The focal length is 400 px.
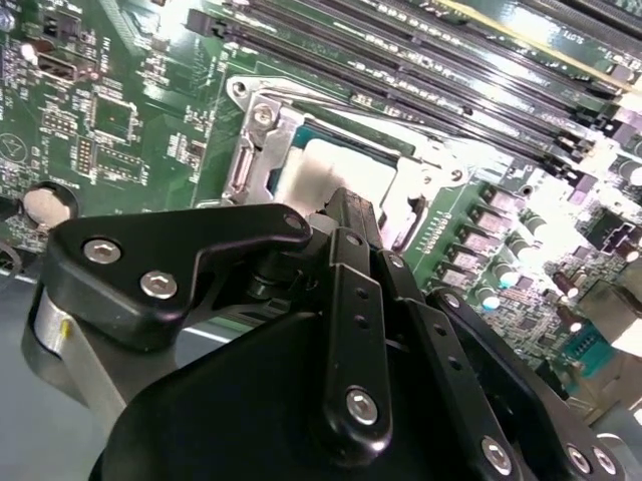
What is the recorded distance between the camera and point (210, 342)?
0.207 meters

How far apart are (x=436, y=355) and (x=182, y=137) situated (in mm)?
132

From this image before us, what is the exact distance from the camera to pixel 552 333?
0.208 metres

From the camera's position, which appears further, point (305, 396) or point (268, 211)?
point (268, 211)

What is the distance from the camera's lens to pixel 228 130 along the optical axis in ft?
0.531

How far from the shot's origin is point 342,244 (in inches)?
4.59

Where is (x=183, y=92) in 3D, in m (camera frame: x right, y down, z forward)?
(-0.054, -0.057, 0.155)

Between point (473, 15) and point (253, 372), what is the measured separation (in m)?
0.138

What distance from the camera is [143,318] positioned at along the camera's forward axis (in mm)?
69

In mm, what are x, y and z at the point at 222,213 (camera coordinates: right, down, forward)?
(-25, -6, 103)

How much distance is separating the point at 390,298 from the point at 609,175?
12.6 centimetres

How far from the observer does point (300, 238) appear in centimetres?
11.1

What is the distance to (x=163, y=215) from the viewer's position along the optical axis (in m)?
0.092

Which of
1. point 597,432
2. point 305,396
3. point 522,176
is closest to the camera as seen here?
point 305,396

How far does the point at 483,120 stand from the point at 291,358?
0.410 feet

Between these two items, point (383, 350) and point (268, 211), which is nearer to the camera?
point (383, 350)

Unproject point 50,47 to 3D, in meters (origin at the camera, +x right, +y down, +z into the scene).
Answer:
(-0.097, -0.069, 0.142)

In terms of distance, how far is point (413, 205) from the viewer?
175 millimetres

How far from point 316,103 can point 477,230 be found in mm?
89

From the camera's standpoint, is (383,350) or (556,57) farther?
(556,57)

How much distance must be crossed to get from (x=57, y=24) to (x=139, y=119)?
0.040 m

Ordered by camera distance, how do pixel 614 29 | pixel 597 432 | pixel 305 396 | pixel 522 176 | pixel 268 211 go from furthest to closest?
1. pixel 597 432
2. pixel 522 176
3. pixel 614 29
4. pixel 268 211
5. pixel 305 396

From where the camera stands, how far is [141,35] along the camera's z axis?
146mm
